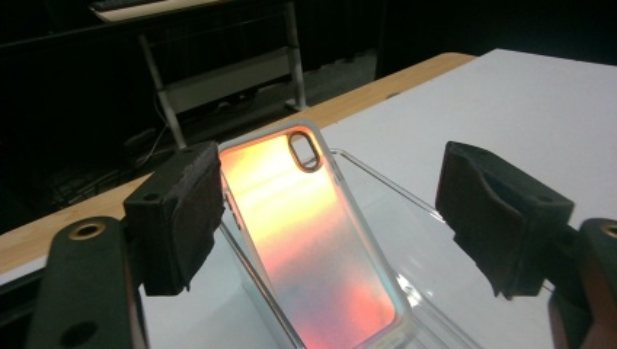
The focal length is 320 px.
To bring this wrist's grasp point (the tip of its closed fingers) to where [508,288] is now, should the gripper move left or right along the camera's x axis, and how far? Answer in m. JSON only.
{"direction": "right", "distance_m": 0.039}

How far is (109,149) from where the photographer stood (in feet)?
4.953

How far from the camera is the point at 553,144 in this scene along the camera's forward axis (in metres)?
0.330

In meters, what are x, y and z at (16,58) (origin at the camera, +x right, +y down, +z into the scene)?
(-0.654, -0.260, 0.704)

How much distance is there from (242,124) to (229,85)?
0.821 ft

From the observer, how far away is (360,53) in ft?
8.332

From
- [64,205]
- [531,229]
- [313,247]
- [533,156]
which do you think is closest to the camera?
[531,229]

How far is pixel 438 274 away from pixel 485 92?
333 mm

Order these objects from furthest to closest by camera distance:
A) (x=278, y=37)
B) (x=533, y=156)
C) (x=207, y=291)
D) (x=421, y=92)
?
(x=278, y=37), (x=421, y=92), (x=533, y=156), (x=207, y=291)

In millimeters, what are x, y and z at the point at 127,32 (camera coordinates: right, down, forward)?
(-474, -372, 819)

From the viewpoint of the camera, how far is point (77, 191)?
1515 mm

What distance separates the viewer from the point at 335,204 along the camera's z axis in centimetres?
20.6

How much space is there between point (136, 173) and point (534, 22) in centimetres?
171.7

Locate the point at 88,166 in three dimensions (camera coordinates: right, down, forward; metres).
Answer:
(-1.063, -0.041, 1.511)

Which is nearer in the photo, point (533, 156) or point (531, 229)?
point (531, 229)

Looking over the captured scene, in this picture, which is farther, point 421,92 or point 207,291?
point 421,92

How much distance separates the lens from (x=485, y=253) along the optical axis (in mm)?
85

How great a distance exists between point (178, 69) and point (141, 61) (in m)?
0.294

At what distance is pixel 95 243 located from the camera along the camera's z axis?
0.066m

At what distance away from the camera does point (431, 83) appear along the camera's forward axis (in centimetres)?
48.8

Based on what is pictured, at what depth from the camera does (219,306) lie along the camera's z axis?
22.0 cm

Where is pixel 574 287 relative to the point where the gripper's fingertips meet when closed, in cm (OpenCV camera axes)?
(4.4, 2.1, -4.8)

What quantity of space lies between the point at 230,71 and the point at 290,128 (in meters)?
1.606

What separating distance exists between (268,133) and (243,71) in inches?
64.53

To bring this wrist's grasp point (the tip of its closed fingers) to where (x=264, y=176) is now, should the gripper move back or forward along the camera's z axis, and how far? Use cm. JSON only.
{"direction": "forward", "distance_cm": 9.3}

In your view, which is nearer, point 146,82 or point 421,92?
point 421,92

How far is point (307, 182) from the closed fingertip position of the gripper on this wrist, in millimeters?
98
